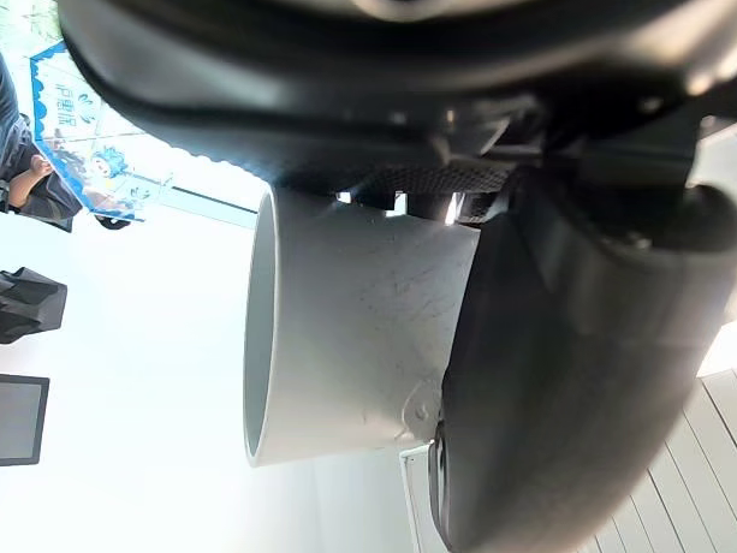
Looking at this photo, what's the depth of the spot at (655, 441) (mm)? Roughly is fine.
51 millimeters
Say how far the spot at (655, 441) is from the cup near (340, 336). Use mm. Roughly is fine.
58 millimeters
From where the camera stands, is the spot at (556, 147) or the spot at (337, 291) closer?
The spot at (556, 147)
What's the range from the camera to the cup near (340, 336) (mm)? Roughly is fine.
80 millimeters
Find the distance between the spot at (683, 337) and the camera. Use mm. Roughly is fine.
43 millimeters
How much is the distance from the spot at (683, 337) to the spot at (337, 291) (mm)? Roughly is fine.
61 millimeters
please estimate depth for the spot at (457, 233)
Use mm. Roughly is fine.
97 millimeters
